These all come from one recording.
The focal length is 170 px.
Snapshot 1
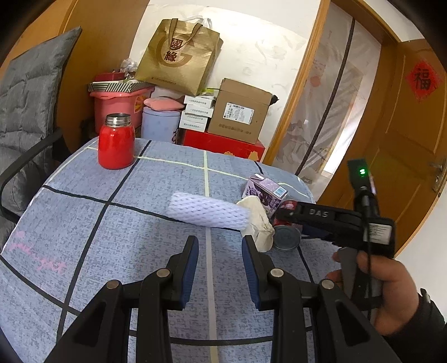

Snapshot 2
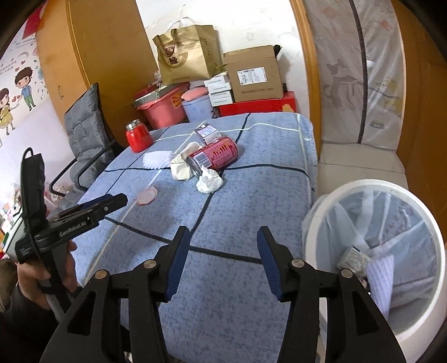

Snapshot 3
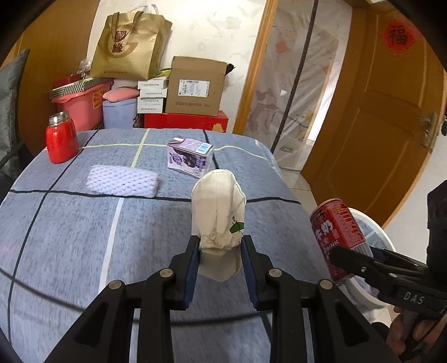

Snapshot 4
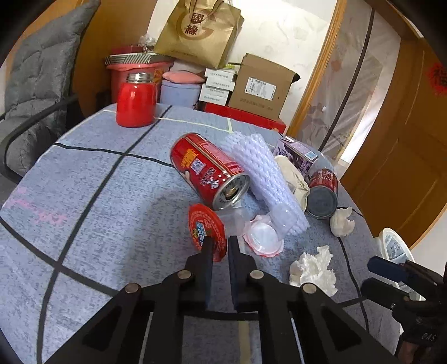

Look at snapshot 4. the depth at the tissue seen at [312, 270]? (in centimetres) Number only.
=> 11.6
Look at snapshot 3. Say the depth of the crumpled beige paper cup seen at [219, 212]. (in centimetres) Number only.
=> 12.5
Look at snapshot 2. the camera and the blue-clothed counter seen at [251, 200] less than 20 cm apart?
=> no
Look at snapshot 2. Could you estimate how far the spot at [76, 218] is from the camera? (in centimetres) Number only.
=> 12.3
